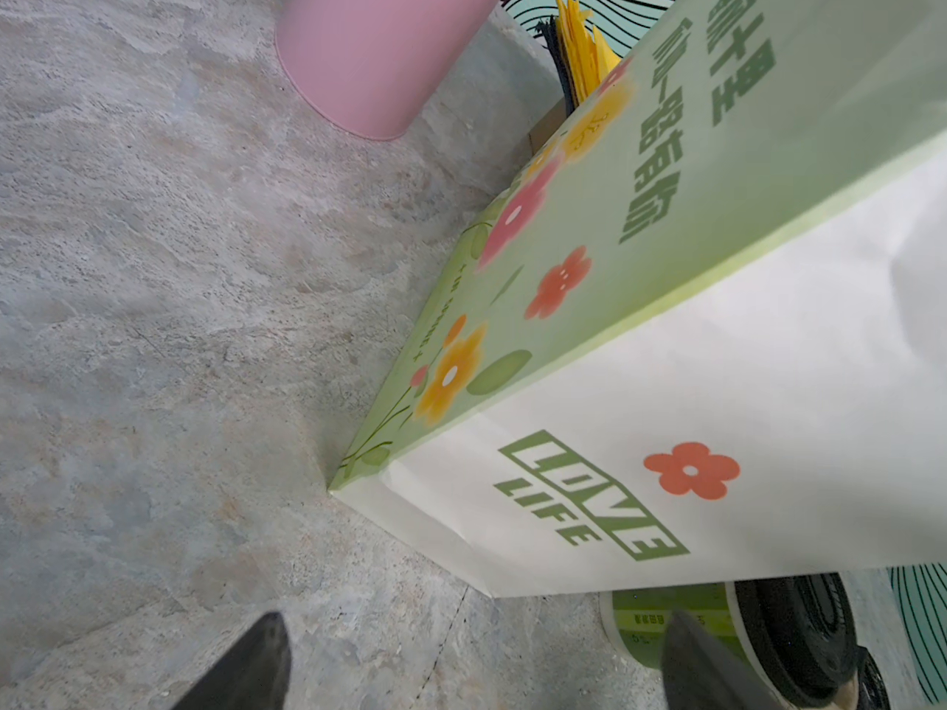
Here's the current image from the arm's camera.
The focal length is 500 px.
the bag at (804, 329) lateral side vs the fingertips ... right
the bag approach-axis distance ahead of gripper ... 3.3 cm
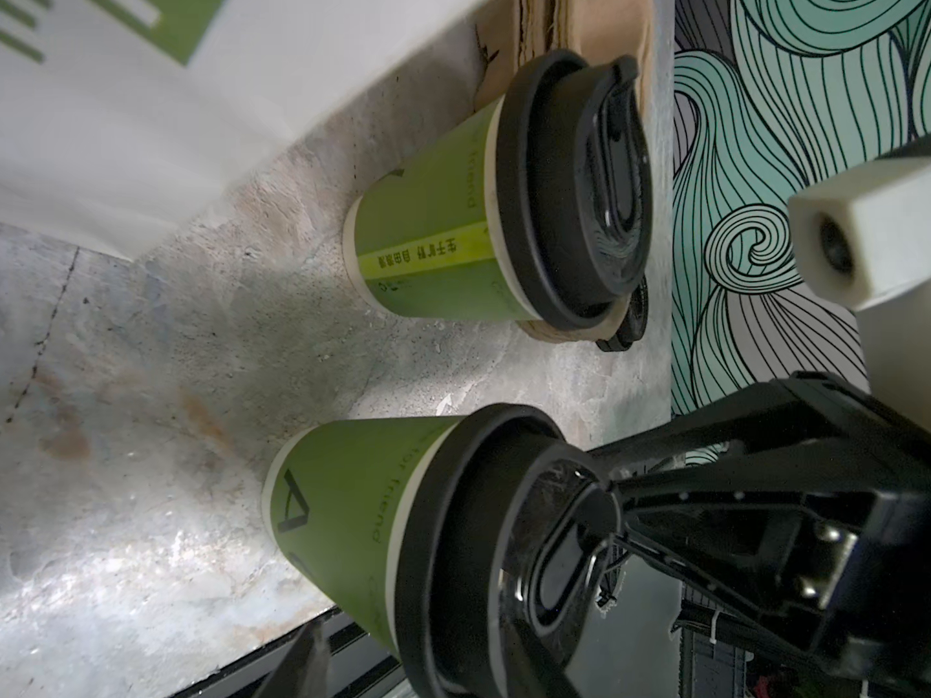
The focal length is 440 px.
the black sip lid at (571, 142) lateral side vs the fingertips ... right
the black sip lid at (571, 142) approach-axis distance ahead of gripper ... 8.1 cm
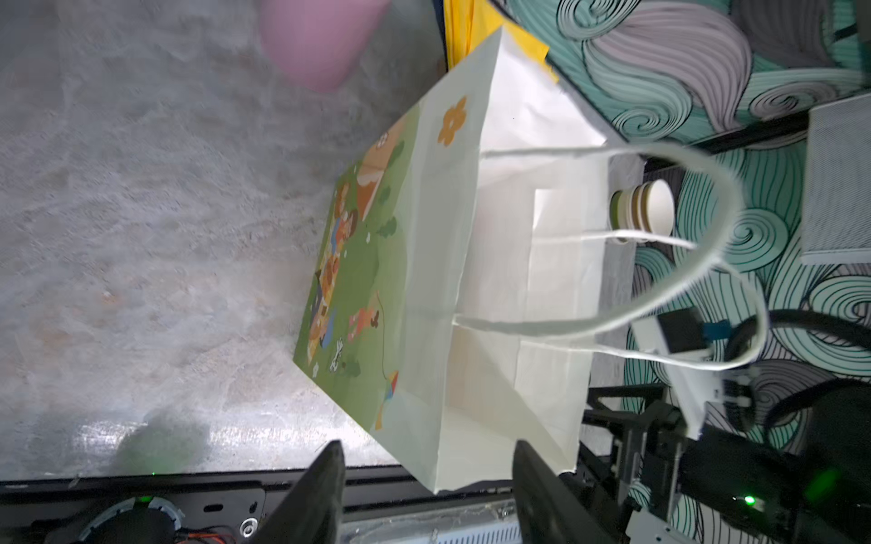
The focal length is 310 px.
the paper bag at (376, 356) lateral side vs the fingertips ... left
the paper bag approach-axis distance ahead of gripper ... 8.4 cm
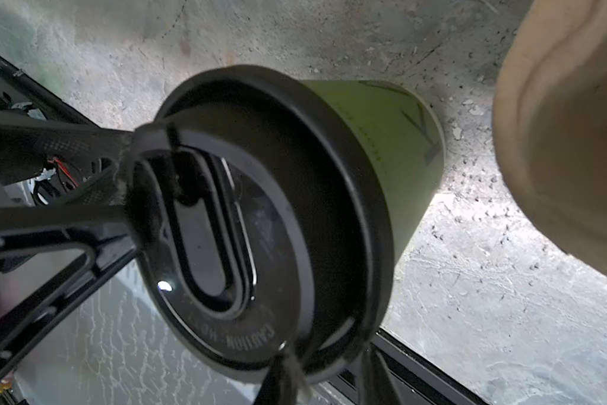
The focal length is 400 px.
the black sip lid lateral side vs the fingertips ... left
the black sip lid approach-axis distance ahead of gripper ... 1.6 cm
